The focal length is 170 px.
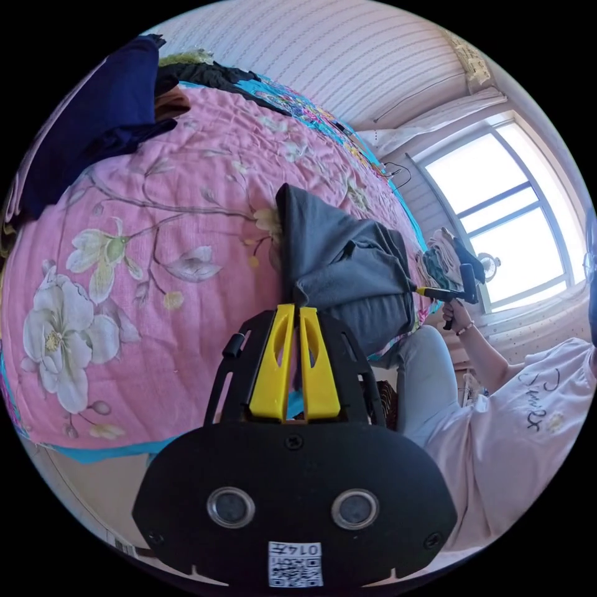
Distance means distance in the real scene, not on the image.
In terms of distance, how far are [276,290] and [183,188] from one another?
0.17 m

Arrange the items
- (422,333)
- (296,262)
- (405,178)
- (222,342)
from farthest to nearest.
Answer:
(405,178) > (422,333) > (296,262) > (222,342)

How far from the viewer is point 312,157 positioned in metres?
0.40

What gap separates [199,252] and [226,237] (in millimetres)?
37

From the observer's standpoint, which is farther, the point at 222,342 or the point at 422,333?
the point at 422,333

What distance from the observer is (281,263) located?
21.7 centimetres

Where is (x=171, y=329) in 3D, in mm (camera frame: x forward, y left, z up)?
(128, 115, -23)

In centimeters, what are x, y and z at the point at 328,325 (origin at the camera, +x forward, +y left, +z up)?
(10.1, -1.5, -1.3)

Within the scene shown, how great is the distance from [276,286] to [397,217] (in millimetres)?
876

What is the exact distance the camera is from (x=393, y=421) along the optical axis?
367 mm

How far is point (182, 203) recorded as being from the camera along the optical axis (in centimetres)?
14.9

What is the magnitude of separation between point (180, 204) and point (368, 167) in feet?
3.92

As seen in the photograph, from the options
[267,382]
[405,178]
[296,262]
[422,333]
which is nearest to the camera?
[267,382]

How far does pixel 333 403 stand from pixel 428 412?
454 mm

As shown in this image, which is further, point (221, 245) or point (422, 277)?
point (422, 277)

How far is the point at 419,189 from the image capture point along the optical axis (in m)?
1.46

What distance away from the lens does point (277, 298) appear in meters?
0.20

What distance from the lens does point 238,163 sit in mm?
214

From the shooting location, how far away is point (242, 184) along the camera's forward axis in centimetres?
20.9

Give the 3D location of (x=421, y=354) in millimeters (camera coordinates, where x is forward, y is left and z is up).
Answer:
(464, -381, -162)

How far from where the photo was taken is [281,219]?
23.2 centimetres

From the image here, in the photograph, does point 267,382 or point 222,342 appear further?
point 222,342

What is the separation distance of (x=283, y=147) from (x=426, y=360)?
71.5 centimetres
